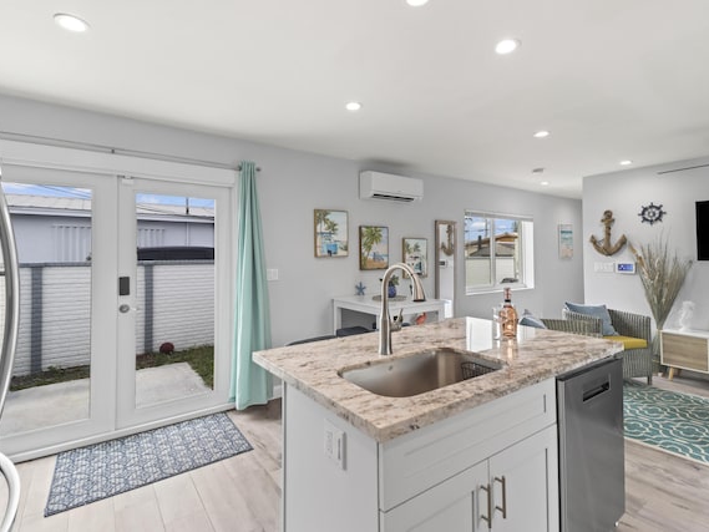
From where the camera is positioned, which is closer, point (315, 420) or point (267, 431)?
point (315, 420)

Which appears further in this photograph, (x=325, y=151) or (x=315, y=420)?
(x=325, y=151)

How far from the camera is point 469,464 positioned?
1152 mm

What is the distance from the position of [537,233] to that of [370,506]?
242 inches

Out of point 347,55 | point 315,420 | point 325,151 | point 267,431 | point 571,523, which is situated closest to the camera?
point 315,420

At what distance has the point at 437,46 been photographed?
195 cm

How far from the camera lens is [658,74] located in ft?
7.40

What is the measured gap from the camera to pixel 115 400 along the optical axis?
2.82 meters

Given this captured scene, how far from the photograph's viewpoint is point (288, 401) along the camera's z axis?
1.40m

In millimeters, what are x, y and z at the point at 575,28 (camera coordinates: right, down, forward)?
(1058, -1143, 1788)

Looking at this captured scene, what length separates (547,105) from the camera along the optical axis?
270 cm

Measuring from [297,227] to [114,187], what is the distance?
1.55 m

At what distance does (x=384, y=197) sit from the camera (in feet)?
13.9

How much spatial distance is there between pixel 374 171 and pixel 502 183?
7.71ft

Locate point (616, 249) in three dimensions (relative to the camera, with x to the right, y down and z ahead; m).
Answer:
(3.34, -0.21, 4.76)

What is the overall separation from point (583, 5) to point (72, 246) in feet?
11.0

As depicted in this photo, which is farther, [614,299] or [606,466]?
[614,299]

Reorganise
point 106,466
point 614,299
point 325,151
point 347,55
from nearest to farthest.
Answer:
point 347,55 < point 106,466 < point 325,151 < point 614,299

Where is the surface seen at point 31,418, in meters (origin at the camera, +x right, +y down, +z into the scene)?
(-2.24, 1.05, 2.57)

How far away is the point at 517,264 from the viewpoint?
618cm

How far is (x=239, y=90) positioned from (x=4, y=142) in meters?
1.56

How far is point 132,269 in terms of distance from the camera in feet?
9.56

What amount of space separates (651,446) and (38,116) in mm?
4842
